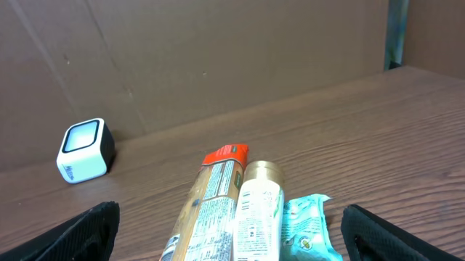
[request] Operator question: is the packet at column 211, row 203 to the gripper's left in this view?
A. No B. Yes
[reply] B.
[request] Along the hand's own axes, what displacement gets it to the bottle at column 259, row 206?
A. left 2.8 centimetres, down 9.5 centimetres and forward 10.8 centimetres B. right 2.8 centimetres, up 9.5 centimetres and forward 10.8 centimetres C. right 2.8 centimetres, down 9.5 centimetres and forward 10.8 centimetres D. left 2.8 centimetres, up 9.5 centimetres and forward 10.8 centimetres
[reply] C.
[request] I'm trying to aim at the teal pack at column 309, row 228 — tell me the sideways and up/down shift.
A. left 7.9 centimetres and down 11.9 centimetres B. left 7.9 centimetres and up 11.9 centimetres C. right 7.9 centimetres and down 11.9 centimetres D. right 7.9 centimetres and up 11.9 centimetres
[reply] C.
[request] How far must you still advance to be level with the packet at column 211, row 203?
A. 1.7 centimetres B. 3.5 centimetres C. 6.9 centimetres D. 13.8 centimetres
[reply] D.
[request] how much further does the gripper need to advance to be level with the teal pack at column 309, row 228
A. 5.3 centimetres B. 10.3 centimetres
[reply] B.
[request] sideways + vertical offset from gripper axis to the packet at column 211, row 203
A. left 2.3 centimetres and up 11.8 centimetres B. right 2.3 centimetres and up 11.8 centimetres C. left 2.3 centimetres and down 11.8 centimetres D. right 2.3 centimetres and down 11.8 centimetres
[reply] C.
